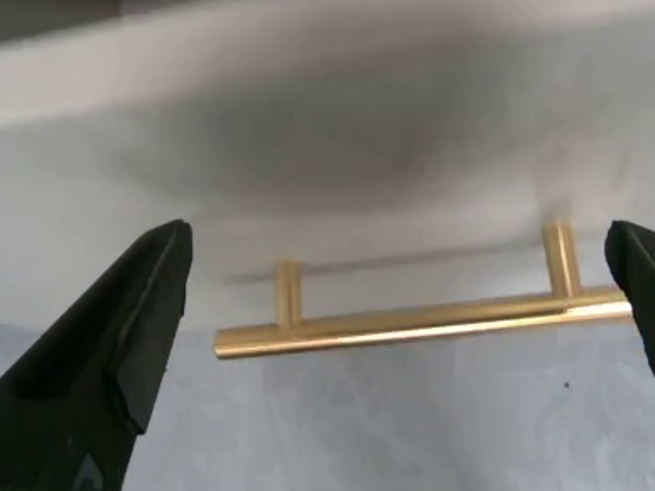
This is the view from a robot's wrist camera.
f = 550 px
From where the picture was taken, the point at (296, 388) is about 680 millimeters away.
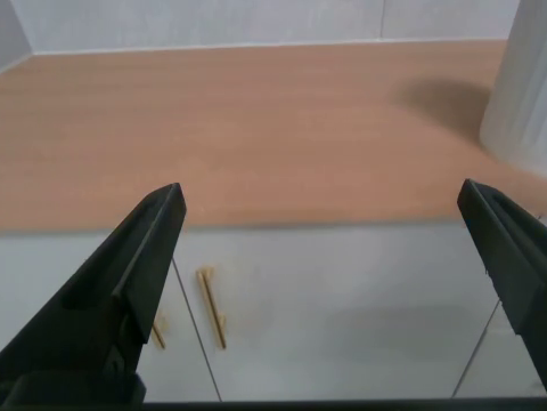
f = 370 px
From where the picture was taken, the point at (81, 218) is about 375 millimeters away.
